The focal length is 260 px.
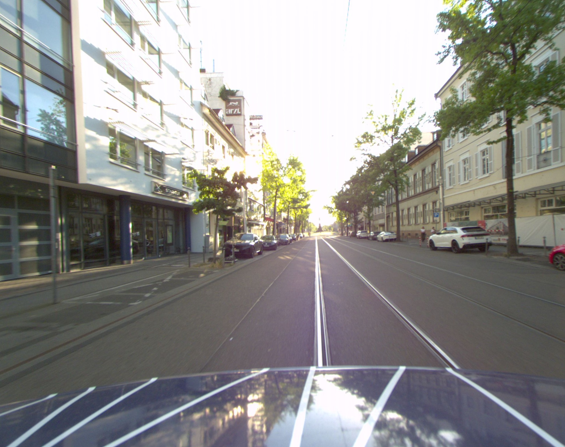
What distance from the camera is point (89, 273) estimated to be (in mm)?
12581

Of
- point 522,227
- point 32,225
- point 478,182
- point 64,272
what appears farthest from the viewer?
point 478,182

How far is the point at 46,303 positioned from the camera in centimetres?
756

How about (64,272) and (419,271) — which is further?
(64,272)

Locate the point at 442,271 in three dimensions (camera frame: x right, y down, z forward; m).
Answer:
(6.22, 1.84, 9.43)

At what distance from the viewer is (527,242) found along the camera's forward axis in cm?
1476

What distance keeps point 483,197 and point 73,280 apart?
26.5m

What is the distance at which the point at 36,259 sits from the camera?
36.6 feet

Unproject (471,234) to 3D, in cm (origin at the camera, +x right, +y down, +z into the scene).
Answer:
(1112, 63, 1426)

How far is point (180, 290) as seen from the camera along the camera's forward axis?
29.0 feet

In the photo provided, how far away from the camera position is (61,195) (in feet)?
39.6

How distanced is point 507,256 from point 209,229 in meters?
20.4

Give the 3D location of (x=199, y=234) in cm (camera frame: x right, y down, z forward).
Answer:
(-639, 94, 2204)

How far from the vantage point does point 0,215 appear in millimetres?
10105

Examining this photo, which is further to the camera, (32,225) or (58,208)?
(58,208)

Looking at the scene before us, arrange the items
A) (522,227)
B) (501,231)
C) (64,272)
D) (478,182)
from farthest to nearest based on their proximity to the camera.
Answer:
1. (478,182)
2. (501,231)
3. (522,227)
4. (64,272)

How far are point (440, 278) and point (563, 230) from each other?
10.5 meters

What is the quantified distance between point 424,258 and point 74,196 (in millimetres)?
16950

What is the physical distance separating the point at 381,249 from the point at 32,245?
20.7m

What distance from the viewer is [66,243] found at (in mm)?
12067

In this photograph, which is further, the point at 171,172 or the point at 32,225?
the point at 171,172

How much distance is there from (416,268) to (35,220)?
14989mm

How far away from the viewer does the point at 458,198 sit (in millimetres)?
23974
